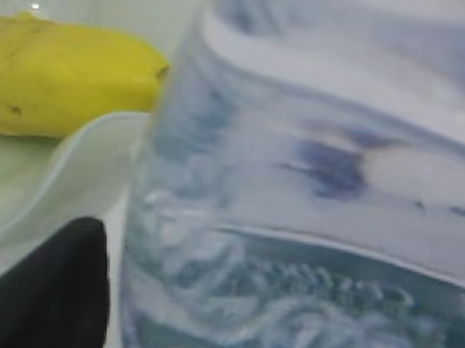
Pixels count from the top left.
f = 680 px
- Would the banana survive a crop that discards the left half of the image?
- no
- A vertical line starts at the photo's centre and slides sideways. To reach a side edge without ever crossing the banana, which way should it slide, right or left?
- right
